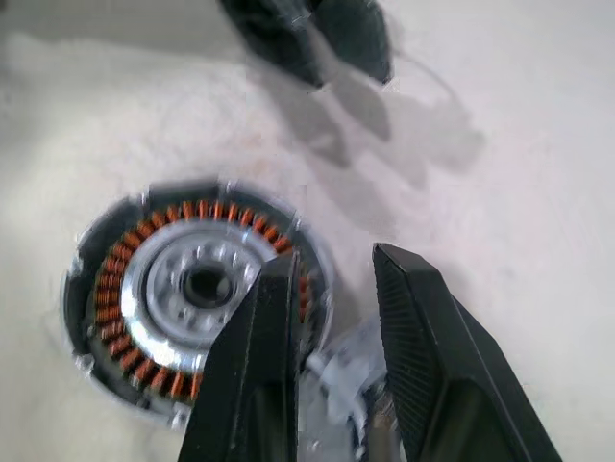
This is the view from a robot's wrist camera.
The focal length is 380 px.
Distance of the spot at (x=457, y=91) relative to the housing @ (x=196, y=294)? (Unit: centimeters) 22.7
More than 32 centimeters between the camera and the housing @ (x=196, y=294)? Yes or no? No.
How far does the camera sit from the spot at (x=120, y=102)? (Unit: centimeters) 20.5
